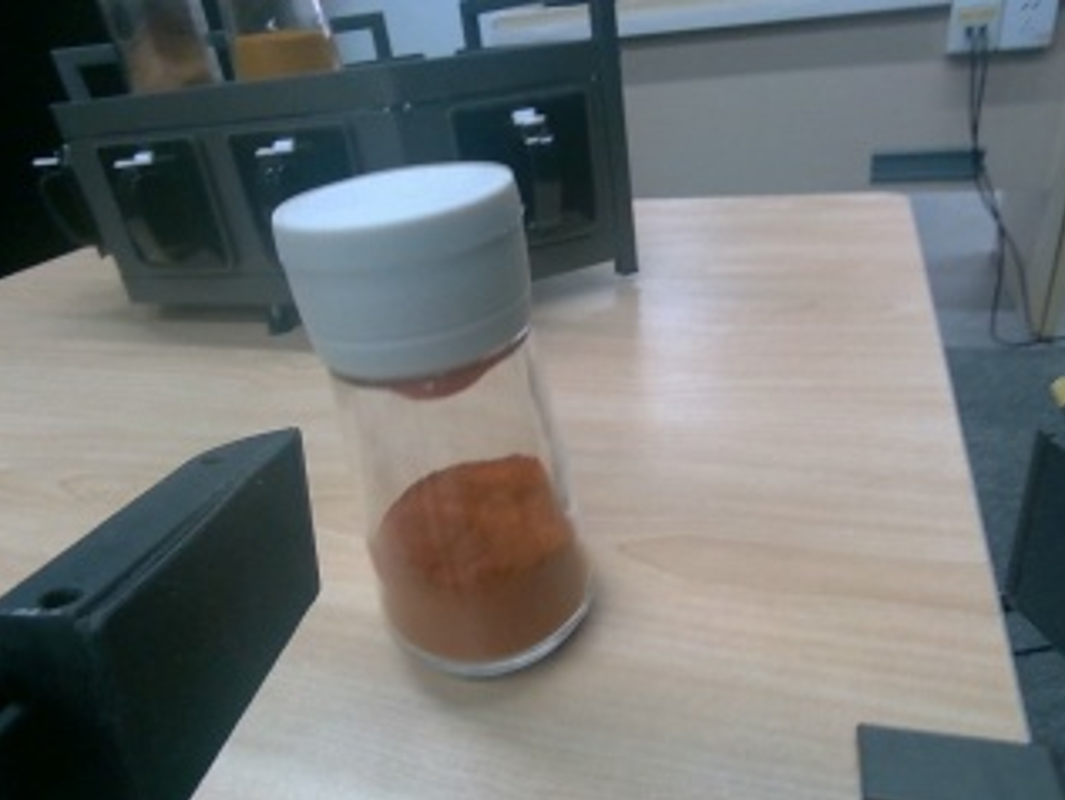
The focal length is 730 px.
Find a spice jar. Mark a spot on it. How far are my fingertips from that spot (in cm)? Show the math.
Where the fingertips would meet: pixel (654, 447), depth ≈ 11.2 cm
Spice jar: pixel (401, 250), depth ≈ 15.4 cm
Ahead = object depth - fingertip depth = 15.4 - 11.2 = 4.2 cm
Right of the fingertips ≈ -5.0 cm
Down from the fingertips ≈ -3.9 cm
Total distance = √(ahead² + right² + down²) = √(4.2² + (-5.0)² + (-3.9)²) = 7.6 cm
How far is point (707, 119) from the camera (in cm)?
175.6
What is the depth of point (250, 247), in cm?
49.7
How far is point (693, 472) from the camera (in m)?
0.31
